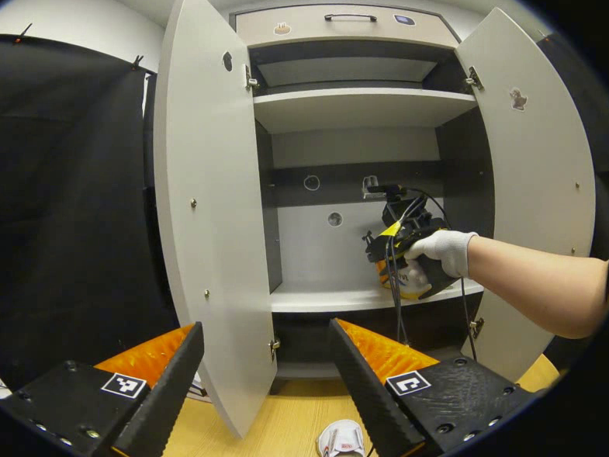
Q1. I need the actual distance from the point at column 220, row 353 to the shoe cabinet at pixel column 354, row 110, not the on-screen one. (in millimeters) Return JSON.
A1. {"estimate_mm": 546}

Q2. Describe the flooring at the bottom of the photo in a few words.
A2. Light, wood-toned floor

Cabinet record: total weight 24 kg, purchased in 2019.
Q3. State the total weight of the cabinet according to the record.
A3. 24 kg

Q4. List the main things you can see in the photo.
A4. There is a cabinet with shelves and a drawer, a gloved hand holding a device with cables, black and orange gripper jaws, black curtains and a white shoe.

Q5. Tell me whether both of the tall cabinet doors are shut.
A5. No, both tall doors are standing open.

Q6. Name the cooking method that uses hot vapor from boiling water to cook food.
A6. Steaming

